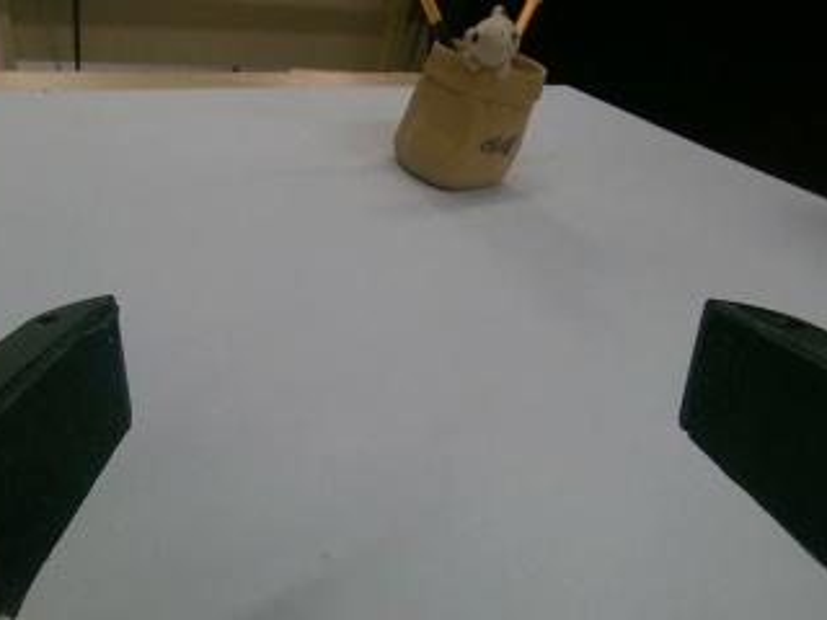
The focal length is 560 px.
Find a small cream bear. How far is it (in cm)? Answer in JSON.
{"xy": [492, 40], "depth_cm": 30.5}
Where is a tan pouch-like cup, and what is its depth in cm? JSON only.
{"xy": [466, 117], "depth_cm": 33.4}
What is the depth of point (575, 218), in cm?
37.4
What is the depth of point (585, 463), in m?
0.200
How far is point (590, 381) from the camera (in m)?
0.239
